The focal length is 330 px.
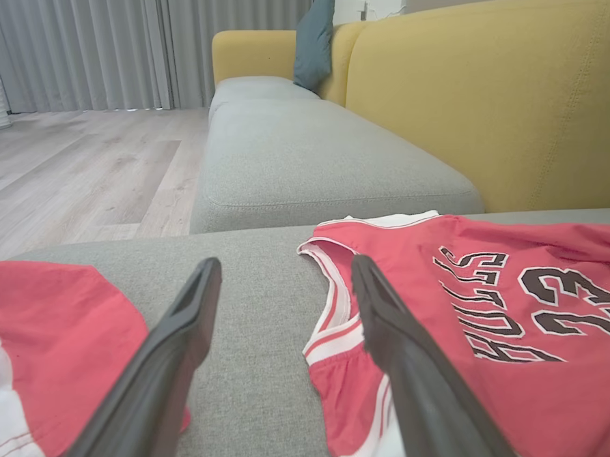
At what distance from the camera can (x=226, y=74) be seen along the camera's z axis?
2.608 metres

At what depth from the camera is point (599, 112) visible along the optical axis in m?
0.545

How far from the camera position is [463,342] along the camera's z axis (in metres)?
0.202

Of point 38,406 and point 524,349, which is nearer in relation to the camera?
point 38,406

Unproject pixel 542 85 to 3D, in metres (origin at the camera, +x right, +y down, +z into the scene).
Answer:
(0.399, -0.240, 0.577)

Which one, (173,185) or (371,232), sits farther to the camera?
(173,185)

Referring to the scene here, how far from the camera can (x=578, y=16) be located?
533mm

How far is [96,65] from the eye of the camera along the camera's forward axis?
3.061 meters

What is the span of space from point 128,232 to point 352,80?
1101 mm

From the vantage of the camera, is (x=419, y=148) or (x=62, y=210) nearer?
(x=419, y=148)

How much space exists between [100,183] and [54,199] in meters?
0.219

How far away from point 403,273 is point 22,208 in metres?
1.572

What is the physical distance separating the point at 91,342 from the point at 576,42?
0.747m

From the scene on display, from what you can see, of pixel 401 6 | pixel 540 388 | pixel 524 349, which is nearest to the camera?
pixel 540 388

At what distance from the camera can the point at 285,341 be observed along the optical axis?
0.784 ft

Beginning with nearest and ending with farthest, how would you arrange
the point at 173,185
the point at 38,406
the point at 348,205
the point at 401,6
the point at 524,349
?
the point at 38,406 → the point at 524,349 → the point at 348,205 → the point at 173,185 → the point at 401,6

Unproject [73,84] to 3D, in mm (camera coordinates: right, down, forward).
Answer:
(-2240, -1400, 3086)

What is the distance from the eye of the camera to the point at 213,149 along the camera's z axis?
81.9cm

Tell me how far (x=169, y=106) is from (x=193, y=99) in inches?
9.86

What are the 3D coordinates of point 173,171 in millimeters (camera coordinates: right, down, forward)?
(-669, -291, 1677)

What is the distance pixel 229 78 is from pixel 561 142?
2.321 meters

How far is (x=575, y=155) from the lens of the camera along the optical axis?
1.903ft

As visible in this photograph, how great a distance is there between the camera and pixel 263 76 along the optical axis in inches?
94.39
